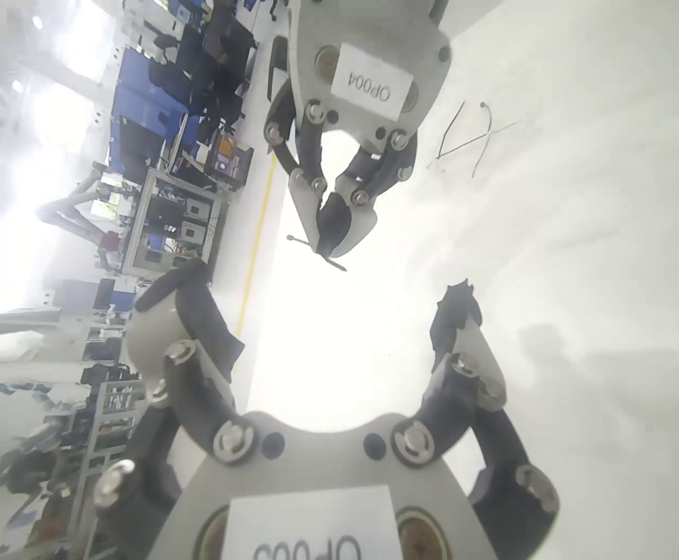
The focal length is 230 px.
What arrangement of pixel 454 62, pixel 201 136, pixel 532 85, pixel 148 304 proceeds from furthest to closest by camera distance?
pixel 201 136 → pixel 454 62 → pixel 532 85 → pixel 148 304

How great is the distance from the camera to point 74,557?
8.157ft

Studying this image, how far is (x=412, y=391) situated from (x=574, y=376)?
14.2 centimetres

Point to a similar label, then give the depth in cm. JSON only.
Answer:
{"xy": [307, 525], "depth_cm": 4.8}

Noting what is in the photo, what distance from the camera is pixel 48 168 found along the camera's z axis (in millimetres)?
4025

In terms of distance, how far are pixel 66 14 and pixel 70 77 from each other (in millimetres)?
868

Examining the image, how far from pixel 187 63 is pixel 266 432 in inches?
187.39

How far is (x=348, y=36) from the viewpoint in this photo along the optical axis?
0.10 m

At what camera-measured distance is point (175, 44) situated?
322.1 cm

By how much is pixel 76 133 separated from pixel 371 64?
651.6 centimetres

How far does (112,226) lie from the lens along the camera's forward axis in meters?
3.23

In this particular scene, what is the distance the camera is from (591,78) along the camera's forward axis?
0.694 ft

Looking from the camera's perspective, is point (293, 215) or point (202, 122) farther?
point (202, 122)

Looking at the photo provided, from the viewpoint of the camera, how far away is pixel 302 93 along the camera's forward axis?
0.10m

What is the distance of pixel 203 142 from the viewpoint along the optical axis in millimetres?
3106

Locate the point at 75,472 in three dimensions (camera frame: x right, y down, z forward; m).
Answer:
(-3.032, 2.343, 2.855)

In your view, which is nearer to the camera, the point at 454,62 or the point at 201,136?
the point at 454,62

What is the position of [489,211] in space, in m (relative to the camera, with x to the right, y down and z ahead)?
(0.174, -0.071, 0.253)
